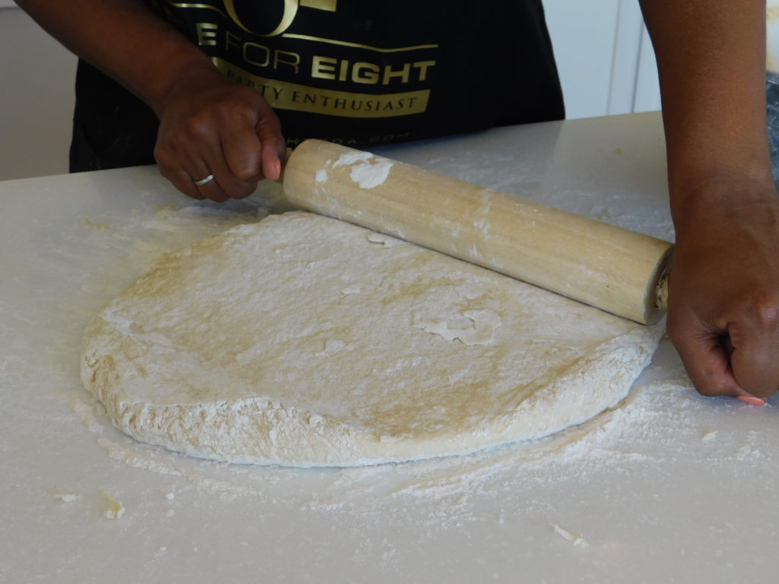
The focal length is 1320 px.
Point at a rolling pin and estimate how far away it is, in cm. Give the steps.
Position in the image: (484, 226)
Edges: (288, 164), (666, 286)
Size in pixels = sqrt((666 - 288)**2 + (286 - 164)**2) = 397 px
Actual size ~ 27.8 cm
Distance = focal length * actual size / size in pixels = 1320 * 27.8 / 397 = 92.4 cm
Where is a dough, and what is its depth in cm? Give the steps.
Position in the image: (347, 352)
Edges: (86, 344), (650, 356)
Size in pixels = sqrt((650 - 86)**2 + (356 - 344)**2) = 564 px
Actual size ~ 35.8 cm
Distance = focal length * actual size / size in pixels = 1320 * 35.8 / 564 = 83.8 cm
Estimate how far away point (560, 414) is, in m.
0.796
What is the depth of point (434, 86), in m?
1.166
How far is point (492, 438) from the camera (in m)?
0.780
